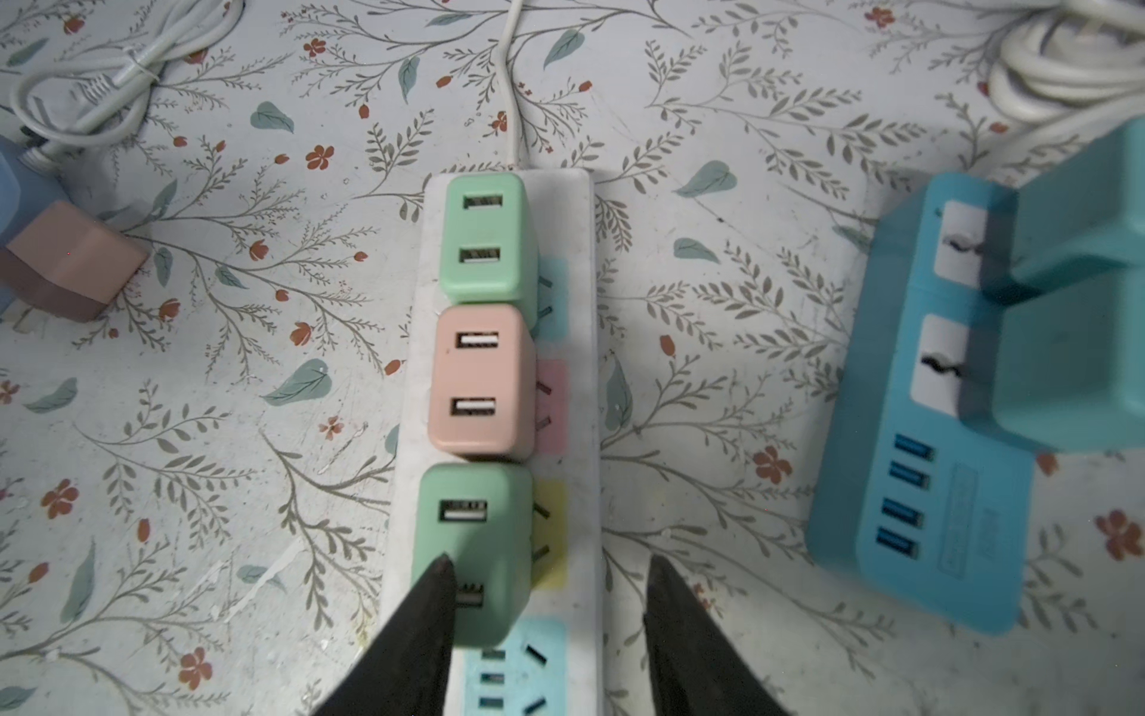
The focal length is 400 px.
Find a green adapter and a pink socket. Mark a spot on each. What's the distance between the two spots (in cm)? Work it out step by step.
Green adapter: at (474, 498), depth ≈ 10.3 cm
Pink socket: at (483, 391), depth ≈ 11.1 cm
Offset across the image ≈ 2.5 cm
Depth offset = 11.1 − 10.3 = 0.8 cm
Distance = √(offset across the image² + depth offset²) = √(2.5² + 0.8²) = 2.6 cm
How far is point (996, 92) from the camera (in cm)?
20.4
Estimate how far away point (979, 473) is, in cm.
13.6
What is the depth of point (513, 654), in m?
0.133
